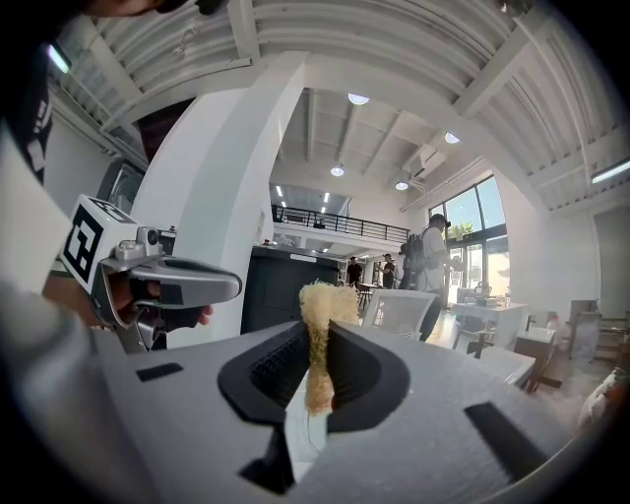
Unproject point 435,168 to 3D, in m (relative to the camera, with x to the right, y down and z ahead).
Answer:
(4.466, -2.933, 4.469)

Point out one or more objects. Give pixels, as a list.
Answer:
- yellowish scrubbing sponge (320, 301)

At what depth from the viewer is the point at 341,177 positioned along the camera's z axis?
19.670 ft

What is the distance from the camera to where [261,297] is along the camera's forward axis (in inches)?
26.45

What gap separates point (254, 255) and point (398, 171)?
689.8 cm

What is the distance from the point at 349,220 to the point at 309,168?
9.258ft

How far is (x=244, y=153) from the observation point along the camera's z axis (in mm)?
458

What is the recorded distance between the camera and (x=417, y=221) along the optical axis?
6072 mm

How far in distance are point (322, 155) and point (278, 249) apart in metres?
6.291

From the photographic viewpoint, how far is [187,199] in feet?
1.336

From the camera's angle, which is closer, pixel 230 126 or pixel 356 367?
pixel 356 367

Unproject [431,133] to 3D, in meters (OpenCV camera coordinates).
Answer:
(3.496, -3.489, 3.286)

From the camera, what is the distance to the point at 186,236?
39.0cm

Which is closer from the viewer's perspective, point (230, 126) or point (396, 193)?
point (230, 126)

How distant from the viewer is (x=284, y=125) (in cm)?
73.3

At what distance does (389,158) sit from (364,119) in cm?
195.7

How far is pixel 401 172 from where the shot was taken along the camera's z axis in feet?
17.630

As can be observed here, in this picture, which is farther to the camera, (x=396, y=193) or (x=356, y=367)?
(x=396, y=193)
